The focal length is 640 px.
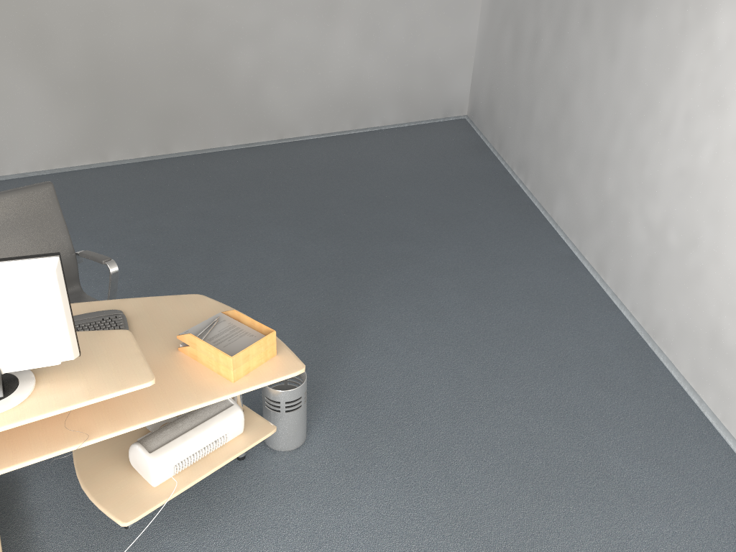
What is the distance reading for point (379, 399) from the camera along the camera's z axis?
3.39 metres

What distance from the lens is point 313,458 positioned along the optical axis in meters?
3.00

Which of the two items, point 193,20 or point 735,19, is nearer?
point 735,19

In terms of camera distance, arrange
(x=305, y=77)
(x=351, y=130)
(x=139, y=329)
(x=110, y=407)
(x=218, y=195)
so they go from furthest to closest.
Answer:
(x=351, y=130) > (x=305, y=77) > (x=218, y=195) > (x=139, y=329) > (x=110, y=407)

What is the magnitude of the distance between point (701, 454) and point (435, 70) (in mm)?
5795

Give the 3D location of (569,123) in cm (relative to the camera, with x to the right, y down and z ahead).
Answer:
(165, -125, 521)

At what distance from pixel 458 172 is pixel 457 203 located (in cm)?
80

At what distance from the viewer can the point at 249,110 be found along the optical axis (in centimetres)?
672

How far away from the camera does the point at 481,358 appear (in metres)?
3.77

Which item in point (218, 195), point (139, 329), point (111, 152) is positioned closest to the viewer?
point (139, 329)

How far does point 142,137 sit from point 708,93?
4.94 meters

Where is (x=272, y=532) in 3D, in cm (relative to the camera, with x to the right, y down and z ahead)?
(-40, 106, 264)

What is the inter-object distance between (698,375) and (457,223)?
2403mm

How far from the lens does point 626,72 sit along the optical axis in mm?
4305

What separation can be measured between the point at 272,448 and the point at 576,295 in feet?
8.14

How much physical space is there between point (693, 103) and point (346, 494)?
2829mm

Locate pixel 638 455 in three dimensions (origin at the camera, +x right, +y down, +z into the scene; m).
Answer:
(1.33, 0.88, 3.14)

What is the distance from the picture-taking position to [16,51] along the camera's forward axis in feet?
17.6

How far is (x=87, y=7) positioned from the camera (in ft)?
18.1

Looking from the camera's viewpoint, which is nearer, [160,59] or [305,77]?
[160,59]

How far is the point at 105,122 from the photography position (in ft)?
19.7

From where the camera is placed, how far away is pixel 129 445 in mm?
2635

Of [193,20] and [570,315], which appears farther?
[193,20]
